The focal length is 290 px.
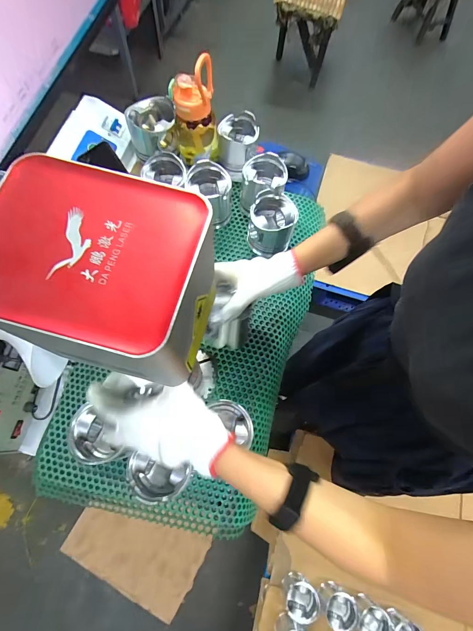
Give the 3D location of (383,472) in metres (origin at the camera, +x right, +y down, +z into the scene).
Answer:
(0.244, 0.263, 0.461)

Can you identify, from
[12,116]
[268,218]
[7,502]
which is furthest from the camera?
[7,502]

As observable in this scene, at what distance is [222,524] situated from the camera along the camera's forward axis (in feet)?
1.447

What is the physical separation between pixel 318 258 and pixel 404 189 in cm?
12.7

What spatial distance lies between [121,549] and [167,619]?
0.295 meters

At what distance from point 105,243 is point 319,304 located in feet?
4.698

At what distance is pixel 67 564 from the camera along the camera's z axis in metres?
1.048

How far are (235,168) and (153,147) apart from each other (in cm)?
19.4

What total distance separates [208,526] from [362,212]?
0.519 metres

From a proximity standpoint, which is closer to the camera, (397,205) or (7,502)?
(397,205)

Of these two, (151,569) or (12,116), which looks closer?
(12,116)

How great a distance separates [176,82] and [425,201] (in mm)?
534

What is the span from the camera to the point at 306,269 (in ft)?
1.434

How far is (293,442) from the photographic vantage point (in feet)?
3.507

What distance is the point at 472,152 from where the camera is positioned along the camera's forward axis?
1.090ft

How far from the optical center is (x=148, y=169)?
621 mm

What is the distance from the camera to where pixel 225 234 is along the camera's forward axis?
2.212 feet

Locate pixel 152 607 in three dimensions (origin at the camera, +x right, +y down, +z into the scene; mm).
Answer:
(-304, 1066, 959)

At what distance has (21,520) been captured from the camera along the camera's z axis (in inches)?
41.98

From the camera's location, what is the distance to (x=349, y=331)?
571 mm

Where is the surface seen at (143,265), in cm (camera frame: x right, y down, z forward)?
(-5.0, -2.6, 16.4)

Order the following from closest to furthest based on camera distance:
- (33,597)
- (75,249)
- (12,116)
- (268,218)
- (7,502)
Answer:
(75,249), (12,116), (268,218), (33,597), (7,502)

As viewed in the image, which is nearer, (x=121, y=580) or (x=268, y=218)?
(x=268, y=218)
